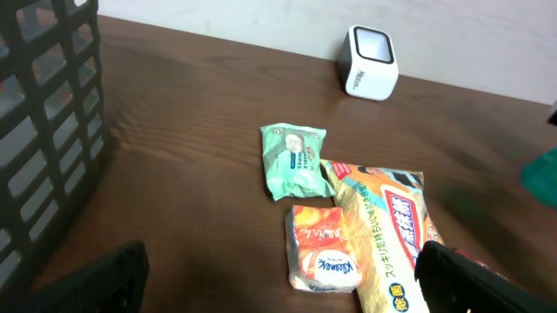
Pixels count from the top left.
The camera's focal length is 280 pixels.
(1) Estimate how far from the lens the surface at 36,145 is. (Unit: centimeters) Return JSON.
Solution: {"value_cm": 15}
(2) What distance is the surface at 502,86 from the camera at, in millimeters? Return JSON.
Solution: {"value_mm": 673}
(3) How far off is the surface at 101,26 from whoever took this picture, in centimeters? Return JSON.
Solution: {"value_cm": 47}
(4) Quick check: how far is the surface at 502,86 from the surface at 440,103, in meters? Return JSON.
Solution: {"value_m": 0.23}
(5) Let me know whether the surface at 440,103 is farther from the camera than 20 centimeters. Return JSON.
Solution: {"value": true}
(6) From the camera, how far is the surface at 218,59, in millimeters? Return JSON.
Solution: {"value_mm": 478}
